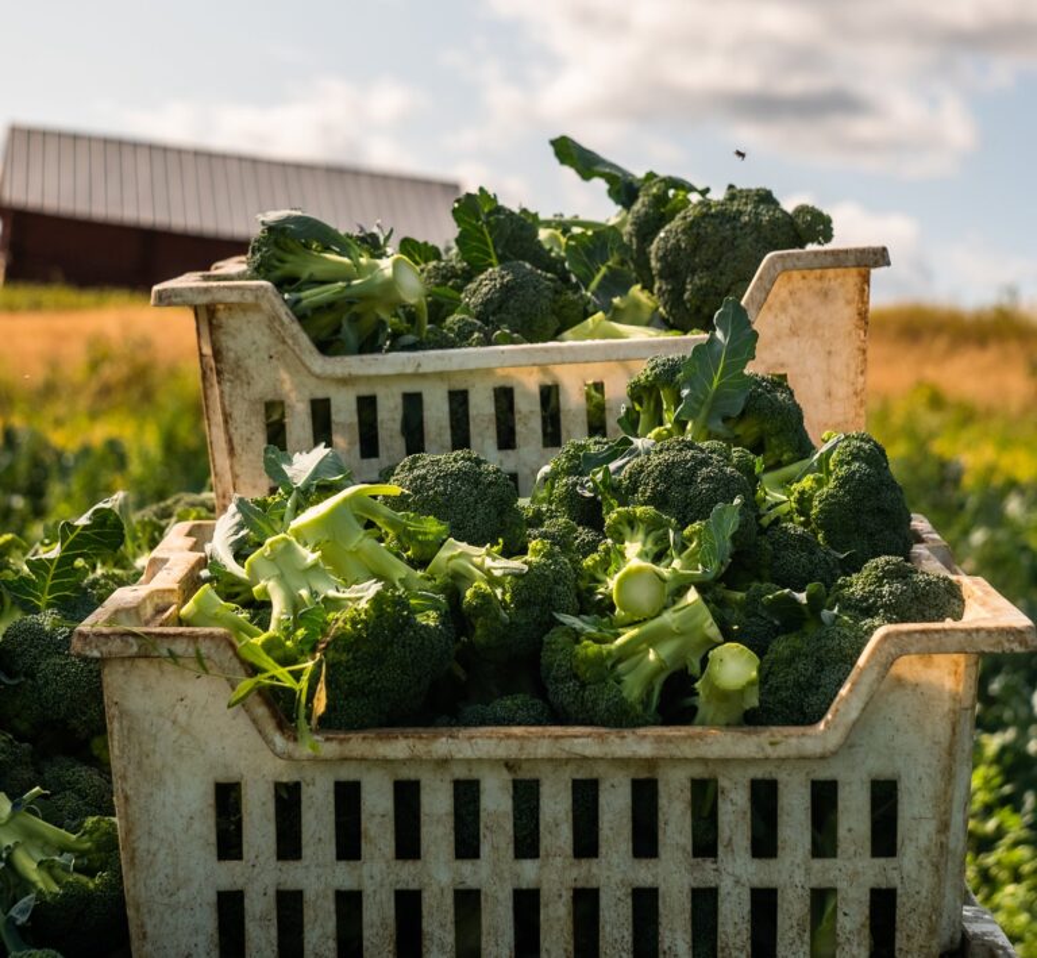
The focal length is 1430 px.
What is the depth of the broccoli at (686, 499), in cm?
229.9
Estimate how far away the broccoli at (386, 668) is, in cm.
199.4
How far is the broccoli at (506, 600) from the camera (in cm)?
215.6
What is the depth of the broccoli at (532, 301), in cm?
301.8
